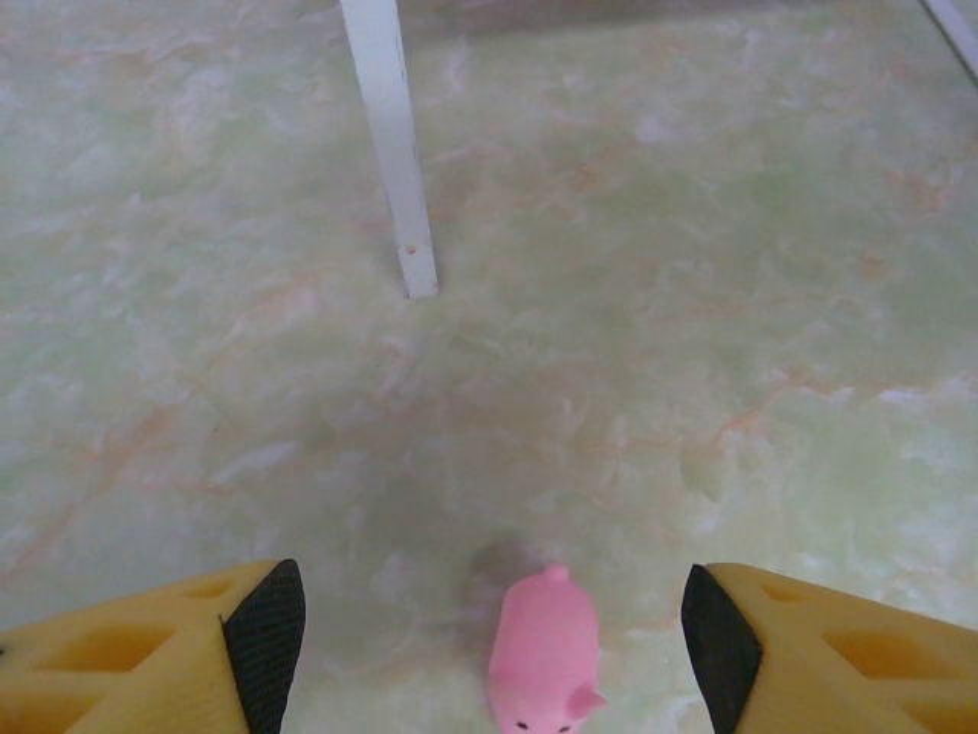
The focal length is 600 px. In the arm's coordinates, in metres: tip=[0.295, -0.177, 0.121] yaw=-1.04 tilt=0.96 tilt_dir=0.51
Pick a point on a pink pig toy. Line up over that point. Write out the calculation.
Pink pig toy: at (544, 650)
Where the gripper would land: (484, 605)
Gap right in the image ≈ 0.016 m
Gap up in the image ≈ -0.012 m
Image right, in the arm's axes = (cos(yaw), sin(yaw)) = (cos(-1.04), sin(-1.04)) = (0.506, -0.862)
Image up, in the arm's axes = (-sin(yaw), cos(yaw)) = (0.862, 0.506)
Move = gap right × image right + gap up × image up = 0.016 × (0.506, -0.862) + (-0.012) × (0.862, 0.506) = (-0.002, -0.020) m
Target = tip + move = (0.295, -0.177) + (-0.002, -0.020) = (0.293, -0.197) m
Distance to move = √((-0.002)² + (-0.020)²) = 0.02010 m
Lined up before moving (within 0.02 m)? 0.02010 ≥ 0.02, so no
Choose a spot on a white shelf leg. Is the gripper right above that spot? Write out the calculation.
White shelf leg: at (372, 22)
Where the gripper would land: (484, 605)
Gap right in the image ≈ -0.029 m
Gap up in the image ≈ 0.109 m
Image right, in the arm's axes = (cos(yaw), sin(yaw)) = (cos(-1.04), sin(-1.04)) = (0.506, -0.862)
Image up, in the arm's axes = (-sin(yaw), cos(yaw)) = (0.862, 0.506)
Move = gap right × image right + gap up × image up = -0.029 × (0.506, -0.862) + 0.109 × (0.862, 0.506) = (0.079, 0.080) m
Target = tip + move = (0.295, -0.177) + (0.079, 0.080) = (0.374, -0.097) m
Distance to move = √(0.079² + 0.080²) = 0.112 m
Lined up (within 0.02 m)? 0.112 ≥ 0.02, so no
